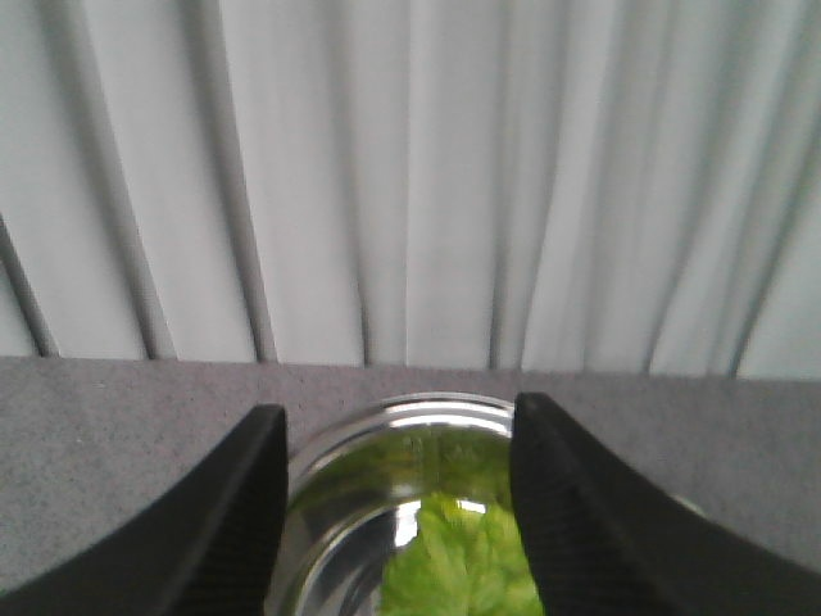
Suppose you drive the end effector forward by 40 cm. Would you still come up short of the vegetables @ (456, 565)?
no
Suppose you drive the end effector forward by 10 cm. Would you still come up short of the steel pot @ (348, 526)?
yes
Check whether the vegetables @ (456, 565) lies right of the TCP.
yes
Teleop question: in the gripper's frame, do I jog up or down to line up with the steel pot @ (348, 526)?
down
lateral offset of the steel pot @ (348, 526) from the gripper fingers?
left by 2.9 cm
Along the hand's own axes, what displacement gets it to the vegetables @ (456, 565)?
right by 4.1 cm, down by 24.3 cm, forward by 20.5 cm
